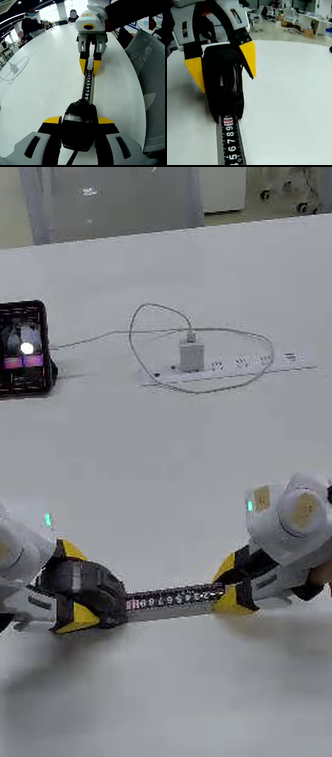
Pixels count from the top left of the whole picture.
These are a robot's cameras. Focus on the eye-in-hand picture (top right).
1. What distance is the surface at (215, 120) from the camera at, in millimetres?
about 186 mm
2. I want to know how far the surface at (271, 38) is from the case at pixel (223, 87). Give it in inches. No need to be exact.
about 126 in
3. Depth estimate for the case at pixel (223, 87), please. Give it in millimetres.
about 173 mm
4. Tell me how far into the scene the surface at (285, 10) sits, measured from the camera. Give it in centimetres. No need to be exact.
about 386 cm
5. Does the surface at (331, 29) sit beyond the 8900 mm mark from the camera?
no
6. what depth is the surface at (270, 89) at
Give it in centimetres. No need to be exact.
about 25 cm
